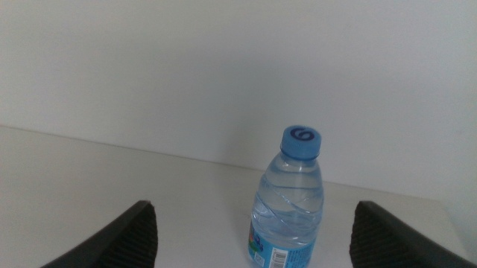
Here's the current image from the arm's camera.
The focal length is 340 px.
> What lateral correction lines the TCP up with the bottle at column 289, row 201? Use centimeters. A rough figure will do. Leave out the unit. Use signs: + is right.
+4
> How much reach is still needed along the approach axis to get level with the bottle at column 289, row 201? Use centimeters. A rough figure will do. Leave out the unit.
17
